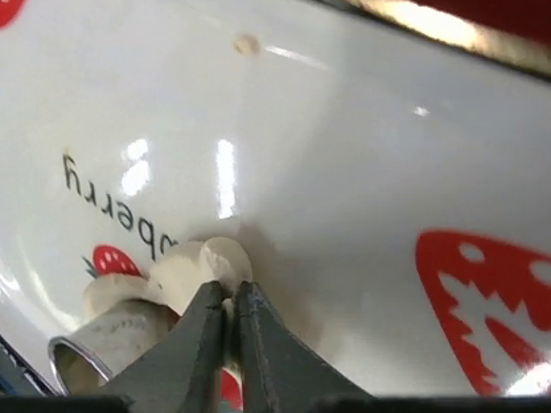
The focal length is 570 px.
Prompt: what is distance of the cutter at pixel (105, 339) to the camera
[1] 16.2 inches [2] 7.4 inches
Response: [2]

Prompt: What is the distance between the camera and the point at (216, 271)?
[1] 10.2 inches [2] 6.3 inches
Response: [2]

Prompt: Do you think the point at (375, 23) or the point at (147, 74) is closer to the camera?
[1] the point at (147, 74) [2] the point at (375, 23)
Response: [2]

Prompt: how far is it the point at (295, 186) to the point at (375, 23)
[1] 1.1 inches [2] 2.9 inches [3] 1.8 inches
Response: [3]

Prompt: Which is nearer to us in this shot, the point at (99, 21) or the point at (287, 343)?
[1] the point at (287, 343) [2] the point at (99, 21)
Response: [1]

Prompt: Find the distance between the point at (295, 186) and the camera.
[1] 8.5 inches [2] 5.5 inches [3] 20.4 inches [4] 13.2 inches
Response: [2]

